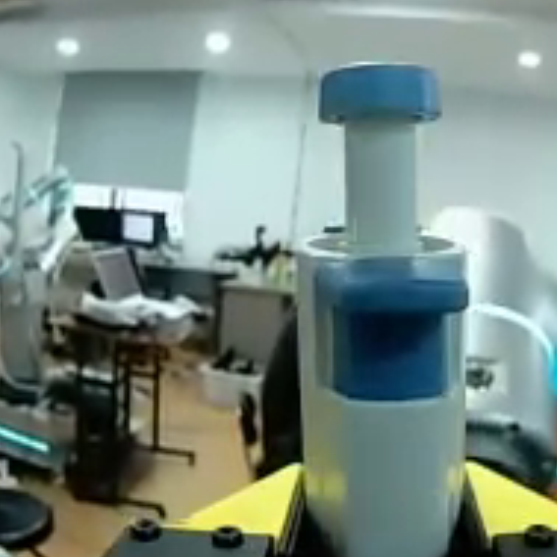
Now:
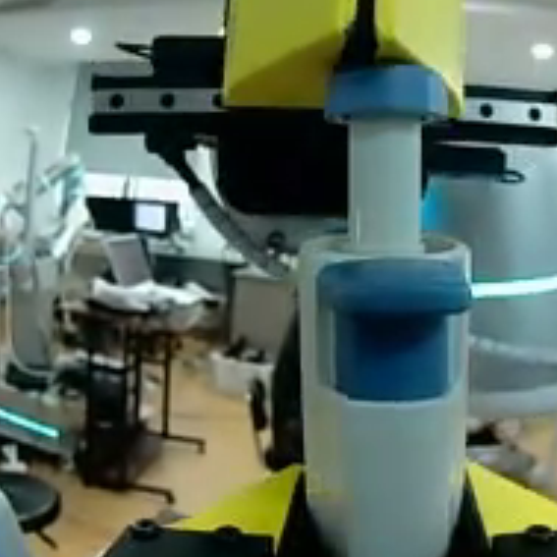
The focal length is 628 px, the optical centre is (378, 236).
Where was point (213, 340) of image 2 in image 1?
[202, 352]
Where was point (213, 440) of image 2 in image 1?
[203, 453]
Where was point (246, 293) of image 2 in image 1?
[233, 305]
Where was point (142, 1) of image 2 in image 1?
[129, 12]
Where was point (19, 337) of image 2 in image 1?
[8, 350]
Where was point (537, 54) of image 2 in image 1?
[524, 62]
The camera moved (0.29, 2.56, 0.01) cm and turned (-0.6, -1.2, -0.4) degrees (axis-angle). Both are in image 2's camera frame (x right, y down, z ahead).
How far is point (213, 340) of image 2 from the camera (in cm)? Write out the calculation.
In image 1: (202, 352)
Lens distortion: too large to triangulate
Depth by eye ≈ 506.9 cm
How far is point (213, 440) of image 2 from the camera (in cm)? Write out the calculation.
In image 1: (203, 453)
Lens distortion: too large to triangulate
Depth by eye ≈ 295.4 cm
